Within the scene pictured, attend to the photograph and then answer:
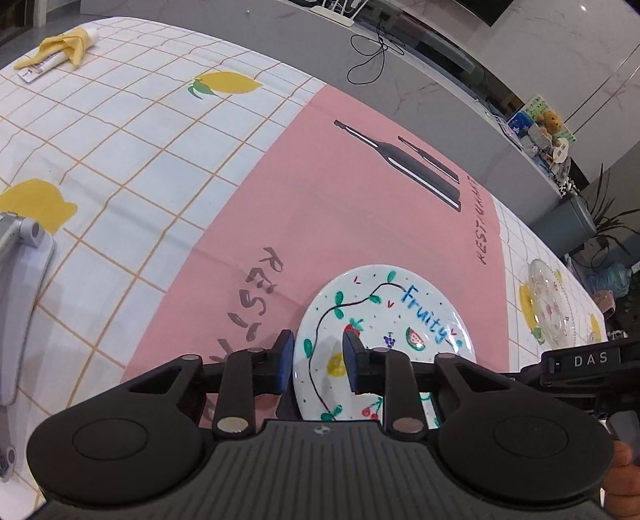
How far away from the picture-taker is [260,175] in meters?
0.22

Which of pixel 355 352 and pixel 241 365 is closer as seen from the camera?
pixel 241 365

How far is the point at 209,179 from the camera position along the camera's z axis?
195 mm

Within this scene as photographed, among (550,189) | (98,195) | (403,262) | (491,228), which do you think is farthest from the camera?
(550,189)

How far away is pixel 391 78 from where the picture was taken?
1062 mm

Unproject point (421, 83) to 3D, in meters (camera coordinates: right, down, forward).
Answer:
(0.430, -0.778, 1.045)

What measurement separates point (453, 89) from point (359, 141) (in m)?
1.19

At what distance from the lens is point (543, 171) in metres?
1.18

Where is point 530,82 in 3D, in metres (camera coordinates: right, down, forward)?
(1.060, -0.930, 1.001)

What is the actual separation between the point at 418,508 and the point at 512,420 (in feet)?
0.11

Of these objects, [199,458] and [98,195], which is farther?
[98,195]

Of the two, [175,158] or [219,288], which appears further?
[175,158]

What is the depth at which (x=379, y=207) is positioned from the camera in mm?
255

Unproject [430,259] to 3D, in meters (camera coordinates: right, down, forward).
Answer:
(0.097, -0.006, 0.252)

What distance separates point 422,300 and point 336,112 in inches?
9.05

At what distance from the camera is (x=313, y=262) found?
199 millimetres

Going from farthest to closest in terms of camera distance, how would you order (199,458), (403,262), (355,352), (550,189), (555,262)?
1. (550,189)
2. (555,262)
3. (403,262)
4. (355,352)
5. (199,458)

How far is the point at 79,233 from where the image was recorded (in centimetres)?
13.7

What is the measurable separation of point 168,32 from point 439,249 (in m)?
0.45

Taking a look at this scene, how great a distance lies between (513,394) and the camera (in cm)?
6.2

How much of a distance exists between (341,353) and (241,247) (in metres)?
0.09

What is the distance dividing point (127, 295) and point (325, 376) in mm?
118

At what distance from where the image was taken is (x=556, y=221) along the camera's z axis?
3.848 ft
